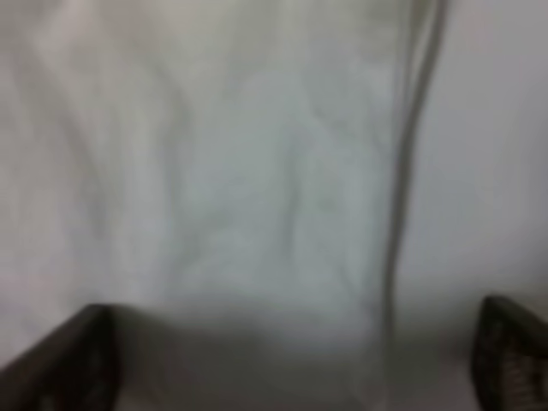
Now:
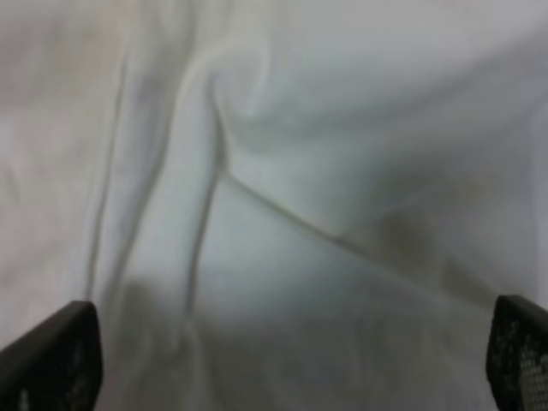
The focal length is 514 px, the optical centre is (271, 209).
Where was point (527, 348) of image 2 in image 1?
on the gripper
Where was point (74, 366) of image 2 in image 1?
on the gripper
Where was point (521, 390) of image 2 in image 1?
on the gripper
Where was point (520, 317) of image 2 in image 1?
on the gripper
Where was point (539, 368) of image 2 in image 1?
on the gripper
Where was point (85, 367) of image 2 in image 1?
on the gripper
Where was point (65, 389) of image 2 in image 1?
on the gripper
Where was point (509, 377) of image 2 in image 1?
on the gripper
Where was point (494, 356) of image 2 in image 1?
on the gripper
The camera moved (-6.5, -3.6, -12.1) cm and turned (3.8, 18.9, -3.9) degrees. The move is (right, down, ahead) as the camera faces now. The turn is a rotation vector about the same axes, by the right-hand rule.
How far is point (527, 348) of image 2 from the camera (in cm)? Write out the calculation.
Same point in image 1: it moves with the camera, so can't triangulate
Depth by eye ≈ 10.1 cm
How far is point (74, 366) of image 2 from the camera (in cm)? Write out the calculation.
Same point in image 1: it moves with the camera, so can't triangulate
Depth by eye ≈ 11.0 cm
